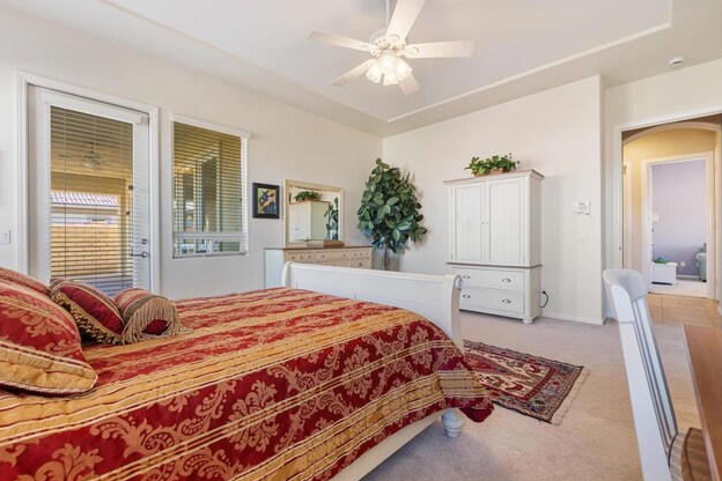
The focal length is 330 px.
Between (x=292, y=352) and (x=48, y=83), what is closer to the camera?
(x=292, y=352)

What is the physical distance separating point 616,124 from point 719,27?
1198 millimetres

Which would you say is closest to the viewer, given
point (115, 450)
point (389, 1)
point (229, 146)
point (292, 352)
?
point (115, 450)

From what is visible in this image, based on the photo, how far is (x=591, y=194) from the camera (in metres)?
3.80

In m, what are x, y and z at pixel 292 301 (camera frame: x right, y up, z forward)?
(-0.41, -0.36, 1.97)

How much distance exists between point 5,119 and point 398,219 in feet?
14.2

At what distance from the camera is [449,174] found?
5.05 meters

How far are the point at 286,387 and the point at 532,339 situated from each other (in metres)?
2.99

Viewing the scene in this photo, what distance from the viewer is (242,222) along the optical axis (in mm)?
4021

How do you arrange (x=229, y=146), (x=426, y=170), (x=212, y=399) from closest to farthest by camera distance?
1. (x=212, y=399)
2. (x=229, y=146)
3. (x=426, y=170)

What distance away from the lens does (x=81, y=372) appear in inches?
31.7

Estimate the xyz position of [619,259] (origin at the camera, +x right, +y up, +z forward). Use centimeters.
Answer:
(310, -23, 398)

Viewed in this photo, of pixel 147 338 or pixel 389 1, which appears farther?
pixel 389 1

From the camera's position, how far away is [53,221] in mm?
2796

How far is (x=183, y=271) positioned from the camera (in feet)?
11.4

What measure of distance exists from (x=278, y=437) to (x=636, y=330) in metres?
1.00

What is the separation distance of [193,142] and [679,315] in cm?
612

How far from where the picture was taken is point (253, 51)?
3.24 metres

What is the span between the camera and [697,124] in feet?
13.5

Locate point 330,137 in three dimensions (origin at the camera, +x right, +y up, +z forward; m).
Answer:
(-0.47, 1.58, 5.03)

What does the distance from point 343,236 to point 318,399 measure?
13.7 feet

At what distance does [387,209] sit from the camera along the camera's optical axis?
5083mm

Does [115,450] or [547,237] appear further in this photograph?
[547,237]
